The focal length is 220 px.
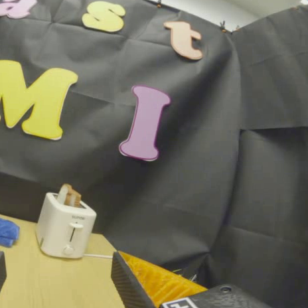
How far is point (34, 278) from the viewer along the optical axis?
32.7 cm

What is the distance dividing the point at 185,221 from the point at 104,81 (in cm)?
68.5

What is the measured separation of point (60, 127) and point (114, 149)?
0.212 meters

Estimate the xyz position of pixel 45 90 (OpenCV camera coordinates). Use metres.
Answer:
(-0.381, -0.280, 0.686)

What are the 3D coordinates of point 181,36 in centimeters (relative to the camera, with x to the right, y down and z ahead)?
(20.5, -63.6, 91.5)

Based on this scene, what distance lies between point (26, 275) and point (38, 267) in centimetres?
6.1

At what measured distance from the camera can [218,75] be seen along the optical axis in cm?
92.5

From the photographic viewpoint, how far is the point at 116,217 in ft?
2.571

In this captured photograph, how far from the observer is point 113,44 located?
821 mm

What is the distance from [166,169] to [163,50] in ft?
1.905

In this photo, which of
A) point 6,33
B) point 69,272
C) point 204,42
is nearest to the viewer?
point 69,272

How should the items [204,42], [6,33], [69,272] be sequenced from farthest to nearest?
[204,42] → [6,33] → [69,272]

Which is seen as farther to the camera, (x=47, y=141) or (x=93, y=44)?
(x=93, y=44)

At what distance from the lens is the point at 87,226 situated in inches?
19.97

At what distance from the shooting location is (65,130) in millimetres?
703

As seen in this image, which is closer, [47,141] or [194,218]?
[47,141]

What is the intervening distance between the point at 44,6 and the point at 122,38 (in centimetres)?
46.1

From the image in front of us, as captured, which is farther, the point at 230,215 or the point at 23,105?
the point at 230,215

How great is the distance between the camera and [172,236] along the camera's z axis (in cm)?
79.3

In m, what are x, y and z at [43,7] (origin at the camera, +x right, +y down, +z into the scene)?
(-0.435, -0.861, 0.739)

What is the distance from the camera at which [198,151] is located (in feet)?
2.764

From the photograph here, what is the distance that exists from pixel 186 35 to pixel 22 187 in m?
1.082

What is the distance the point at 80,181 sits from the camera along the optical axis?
715 mm
